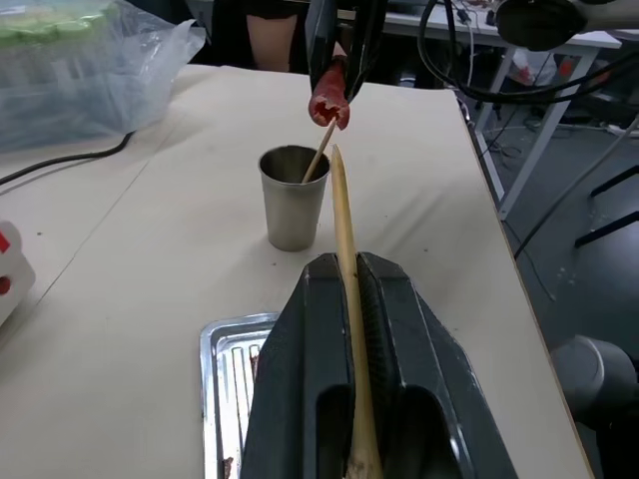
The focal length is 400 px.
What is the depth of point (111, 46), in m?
0.481
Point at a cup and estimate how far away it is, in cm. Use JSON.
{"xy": [292, 202], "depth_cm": 32.4}
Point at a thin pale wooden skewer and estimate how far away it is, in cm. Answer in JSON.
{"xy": [364, 464], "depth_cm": 6.5}
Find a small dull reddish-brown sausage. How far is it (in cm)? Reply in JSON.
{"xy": [331, 102], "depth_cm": 17.8}
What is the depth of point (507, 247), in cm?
39.0
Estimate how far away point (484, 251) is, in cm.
38.3
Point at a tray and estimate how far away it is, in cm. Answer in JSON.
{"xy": [230, 341], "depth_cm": 28.7}
